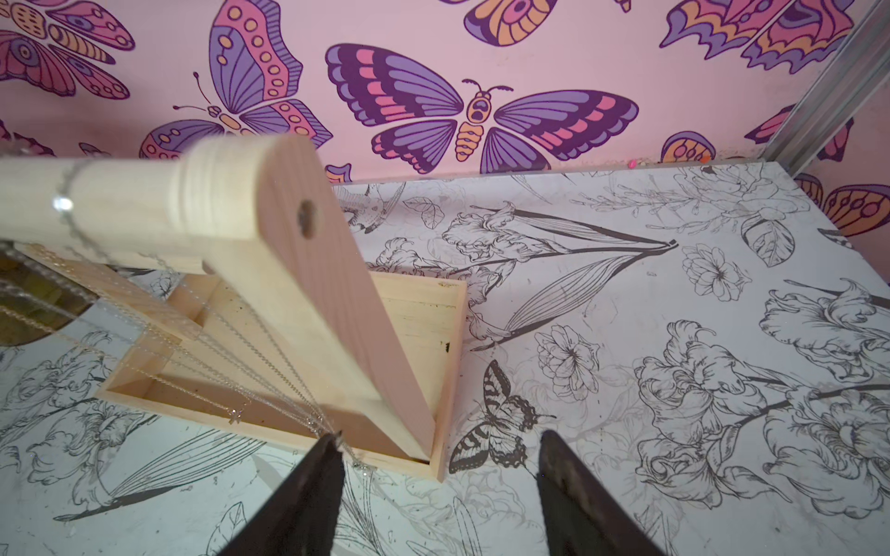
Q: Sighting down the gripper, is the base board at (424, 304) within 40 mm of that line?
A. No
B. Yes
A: A.
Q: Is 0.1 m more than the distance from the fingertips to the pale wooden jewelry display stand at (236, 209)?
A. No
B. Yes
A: B.
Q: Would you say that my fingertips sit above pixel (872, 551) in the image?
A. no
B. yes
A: B.
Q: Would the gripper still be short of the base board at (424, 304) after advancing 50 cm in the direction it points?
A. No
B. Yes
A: A.
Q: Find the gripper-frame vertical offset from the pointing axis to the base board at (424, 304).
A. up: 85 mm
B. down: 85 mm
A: B.
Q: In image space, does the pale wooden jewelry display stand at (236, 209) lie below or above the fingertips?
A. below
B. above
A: B.
